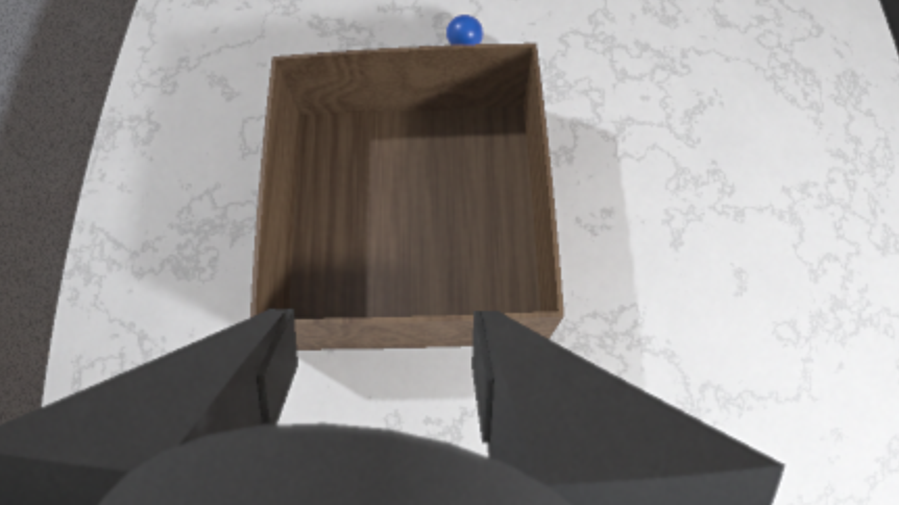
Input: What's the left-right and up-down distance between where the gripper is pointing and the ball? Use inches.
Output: right by 1.5 and up by 2.7
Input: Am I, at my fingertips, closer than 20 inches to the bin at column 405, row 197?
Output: yep
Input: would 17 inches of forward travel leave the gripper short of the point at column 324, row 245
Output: nope
